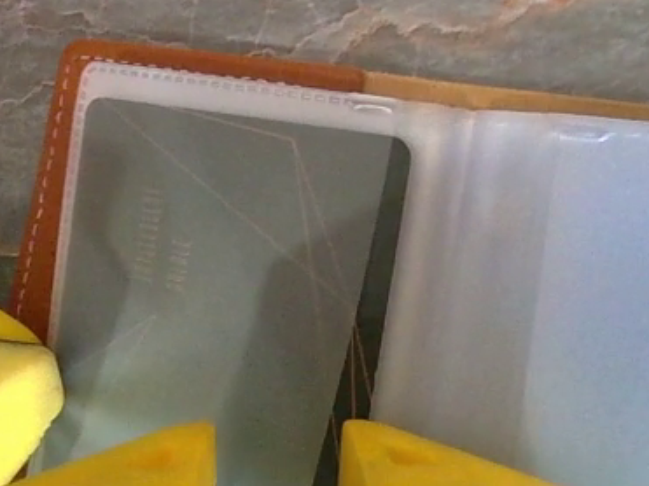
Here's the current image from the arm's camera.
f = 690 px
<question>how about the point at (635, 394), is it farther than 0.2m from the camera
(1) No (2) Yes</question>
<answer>1</answer>
